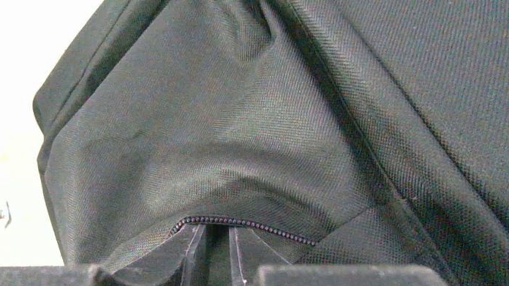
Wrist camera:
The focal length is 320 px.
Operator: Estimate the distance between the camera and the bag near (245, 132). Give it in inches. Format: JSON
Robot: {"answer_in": 6.1}
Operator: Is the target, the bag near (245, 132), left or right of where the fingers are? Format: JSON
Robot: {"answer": "right"}
